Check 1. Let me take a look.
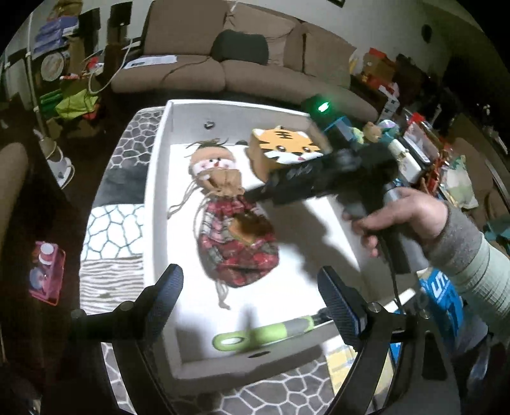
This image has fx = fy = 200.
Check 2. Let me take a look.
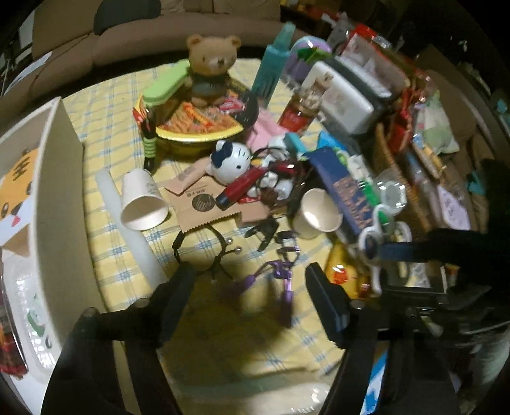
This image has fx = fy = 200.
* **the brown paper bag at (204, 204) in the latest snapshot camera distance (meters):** 0.201
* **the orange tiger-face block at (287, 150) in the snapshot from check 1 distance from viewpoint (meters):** 0.316
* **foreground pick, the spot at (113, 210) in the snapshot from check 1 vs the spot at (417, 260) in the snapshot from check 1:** spot at (417, 260) in the snapshot from check 1
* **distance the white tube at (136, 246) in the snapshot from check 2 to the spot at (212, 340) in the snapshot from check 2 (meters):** 0.125
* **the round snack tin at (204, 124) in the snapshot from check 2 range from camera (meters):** 0.204
